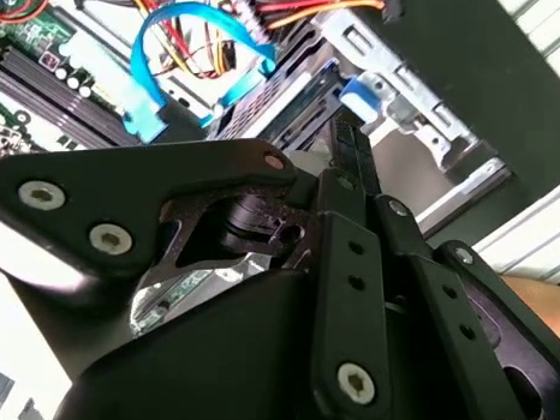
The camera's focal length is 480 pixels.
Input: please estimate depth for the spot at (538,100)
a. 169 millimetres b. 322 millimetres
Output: a. 169 millimetres
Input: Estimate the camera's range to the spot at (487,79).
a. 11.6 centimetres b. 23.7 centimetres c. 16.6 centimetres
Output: c. 16.6 centimetres
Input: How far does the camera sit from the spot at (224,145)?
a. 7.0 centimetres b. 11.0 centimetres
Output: b. 11.0 centimetres
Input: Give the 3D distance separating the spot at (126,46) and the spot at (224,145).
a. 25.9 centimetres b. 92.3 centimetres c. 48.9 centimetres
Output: a. 25.9 centimetres
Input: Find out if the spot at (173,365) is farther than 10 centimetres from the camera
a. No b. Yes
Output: a. No
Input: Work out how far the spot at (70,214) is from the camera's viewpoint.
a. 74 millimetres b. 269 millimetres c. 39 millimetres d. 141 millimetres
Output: a. 74 millimetres
